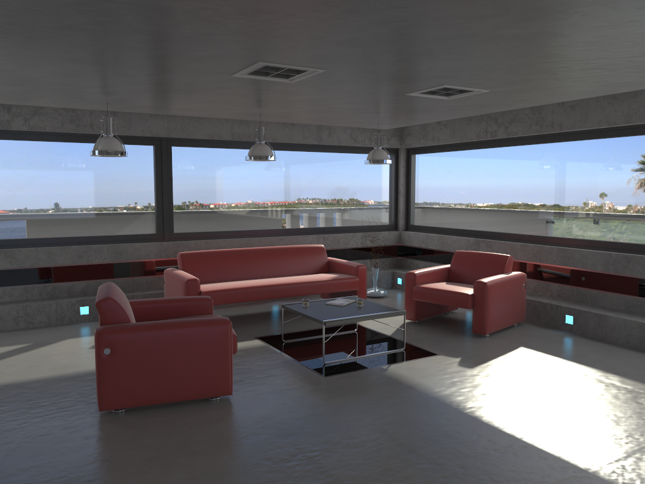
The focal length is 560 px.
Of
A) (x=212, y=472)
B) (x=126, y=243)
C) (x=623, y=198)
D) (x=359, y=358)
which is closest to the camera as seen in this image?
(x=212, y=472)

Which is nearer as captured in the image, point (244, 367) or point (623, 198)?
point (244, 367)

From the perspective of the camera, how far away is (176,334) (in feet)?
14.3

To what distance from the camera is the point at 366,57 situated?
394cm

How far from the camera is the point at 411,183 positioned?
10.0 meters

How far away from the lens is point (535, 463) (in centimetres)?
351

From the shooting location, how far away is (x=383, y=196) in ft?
33.1

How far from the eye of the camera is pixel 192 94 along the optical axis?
5483 millimetres

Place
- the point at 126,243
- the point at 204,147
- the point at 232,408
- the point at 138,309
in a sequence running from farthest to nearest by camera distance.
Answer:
the point at 204,147, the point at 126,243, the point at 138,309, the point at 232,408

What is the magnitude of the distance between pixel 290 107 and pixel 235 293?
232 centimetres

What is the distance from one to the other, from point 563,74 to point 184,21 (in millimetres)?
3070

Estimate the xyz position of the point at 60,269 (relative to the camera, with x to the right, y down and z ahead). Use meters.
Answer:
(-3.46, 0.36, 7.38)

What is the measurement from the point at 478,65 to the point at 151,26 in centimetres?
238

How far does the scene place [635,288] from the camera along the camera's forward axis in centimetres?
643

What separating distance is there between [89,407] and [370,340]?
310 cm

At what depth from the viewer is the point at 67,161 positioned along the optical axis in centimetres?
745

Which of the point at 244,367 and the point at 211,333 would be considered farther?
the point at 244,367

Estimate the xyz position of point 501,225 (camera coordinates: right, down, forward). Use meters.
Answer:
(2.68, -0.24, 8.34)

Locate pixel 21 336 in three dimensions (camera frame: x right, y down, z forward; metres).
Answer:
(-3.52, 1.11, 6.54)

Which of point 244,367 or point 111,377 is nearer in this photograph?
point 111,377

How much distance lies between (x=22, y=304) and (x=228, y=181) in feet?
10.8

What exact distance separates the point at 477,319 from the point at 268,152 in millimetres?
3198

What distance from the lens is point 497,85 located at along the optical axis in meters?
4.99
